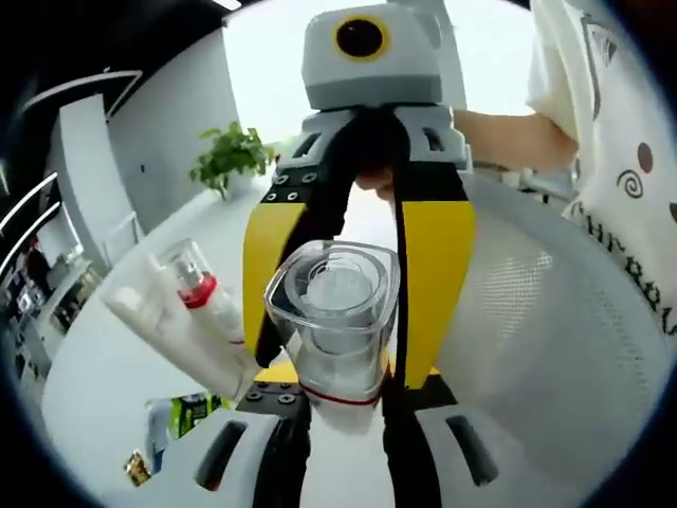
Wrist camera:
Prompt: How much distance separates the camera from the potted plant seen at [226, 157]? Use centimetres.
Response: 76.0 centimetres

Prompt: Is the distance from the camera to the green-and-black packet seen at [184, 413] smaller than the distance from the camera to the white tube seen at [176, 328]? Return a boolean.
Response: false

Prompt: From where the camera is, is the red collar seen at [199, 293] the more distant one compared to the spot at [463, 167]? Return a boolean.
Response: true

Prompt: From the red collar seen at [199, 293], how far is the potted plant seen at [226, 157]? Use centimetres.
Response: 81.3 centimetres

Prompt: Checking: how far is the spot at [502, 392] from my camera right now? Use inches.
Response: 5.8 inches

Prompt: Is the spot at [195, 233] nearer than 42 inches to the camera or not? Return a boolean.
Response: true

